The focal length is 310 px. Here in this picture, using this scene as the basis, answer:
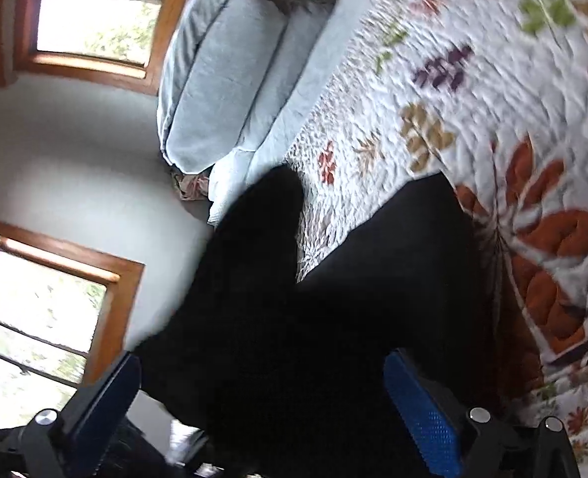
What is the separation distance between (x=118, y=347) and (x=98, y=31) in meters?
2.25

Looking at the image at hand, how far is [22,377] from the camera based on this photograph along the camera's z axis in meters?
1.09

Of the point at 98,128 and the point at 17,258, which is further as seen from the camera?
the point at 98,128

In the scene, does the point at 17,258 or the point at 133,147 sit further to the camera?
the point at 133,147

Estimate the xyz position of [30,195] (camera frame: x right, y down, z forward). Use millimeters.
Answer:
(-1901, -377, 1610)

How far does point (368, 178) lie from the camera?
0.35m

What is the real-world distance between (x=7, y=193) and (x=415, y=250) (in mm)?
2564

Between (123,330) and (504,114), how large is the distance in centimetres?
185.9

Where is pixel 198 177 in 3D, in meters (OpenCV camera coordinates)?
(-0.674, -0.450, 2.086)

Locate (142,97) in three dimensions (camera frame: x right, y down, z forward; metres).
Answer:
(-1.103, -1.094, 1.924)

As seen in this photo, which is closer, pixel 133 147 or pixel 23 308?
pixel 23 308

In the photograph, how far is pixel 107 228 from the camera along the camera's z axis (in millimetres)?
1822

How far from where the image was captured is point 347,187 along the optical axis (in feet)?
1.34

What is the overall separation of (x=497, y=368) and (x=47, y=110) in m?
3.24

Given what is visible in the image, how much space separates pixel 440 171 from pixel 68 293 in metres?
2.05

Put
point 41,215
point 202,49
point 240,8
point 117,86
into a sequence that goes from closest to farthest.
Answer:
point 240,8
point 202,49
point 41,215
point 117,86

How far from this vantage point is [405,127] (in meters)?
0.29

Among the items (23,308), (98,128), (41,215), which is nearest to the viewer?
(23,308)

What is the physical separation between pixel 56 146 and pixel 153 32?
4.248ft

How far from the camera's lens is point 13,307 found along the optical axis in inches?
49.45

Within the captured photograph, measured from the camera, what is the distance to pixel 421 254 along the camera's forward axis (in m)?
0.16

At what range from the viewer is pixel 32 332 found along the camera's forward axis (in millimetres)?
1259

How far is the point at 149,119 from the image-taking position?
207.5 cm
